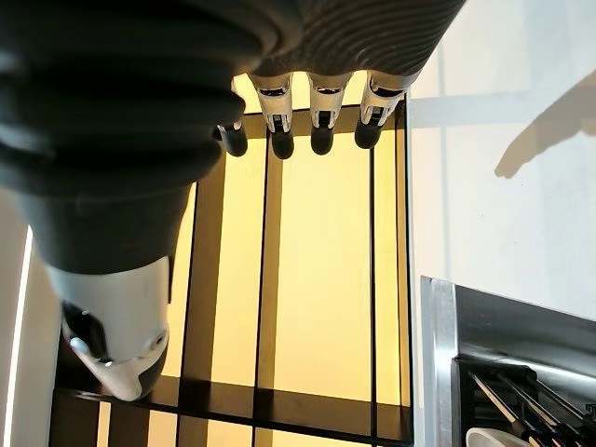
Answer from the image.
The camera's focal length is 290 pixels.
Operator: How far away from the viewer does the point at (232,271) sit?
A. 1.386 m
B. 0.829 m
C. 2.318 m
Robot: B
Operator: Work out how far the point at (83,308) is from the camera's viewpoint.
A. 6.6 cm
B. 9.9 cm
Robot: A
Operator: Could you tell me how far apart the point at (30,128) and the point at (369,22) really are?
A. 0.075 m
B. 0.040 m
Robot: A
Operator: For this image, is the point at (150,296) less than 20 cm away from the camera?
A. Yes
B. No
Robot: A
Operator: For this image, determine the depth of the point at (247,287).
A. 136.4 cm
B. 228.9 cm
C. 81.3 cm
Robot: C
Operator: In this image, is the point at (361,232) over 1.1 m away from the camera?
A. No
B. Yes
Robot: A
